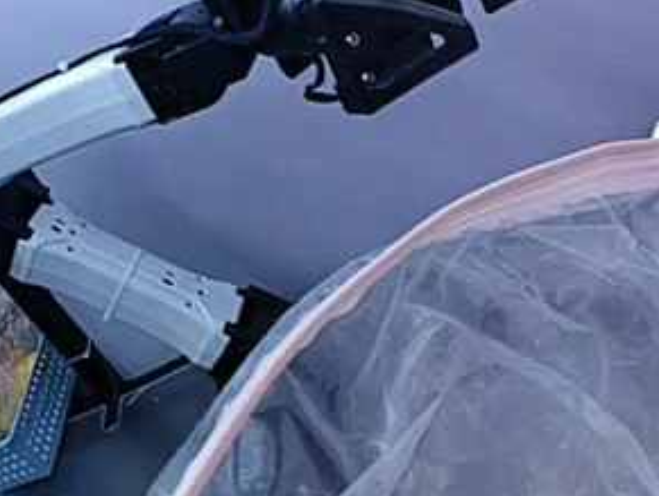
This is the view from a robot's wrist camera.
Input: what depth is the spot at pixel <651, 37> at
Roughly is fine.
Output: about 80 centimetres
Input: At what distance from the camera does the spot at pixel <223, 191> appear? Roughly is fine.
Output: about 82 centimetres
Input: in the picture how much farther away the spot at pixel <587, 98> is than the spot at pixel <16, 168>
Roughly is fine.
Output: about 26 centimetres
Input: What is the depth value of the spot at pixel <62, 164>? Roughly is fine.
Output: about 79 centimetres
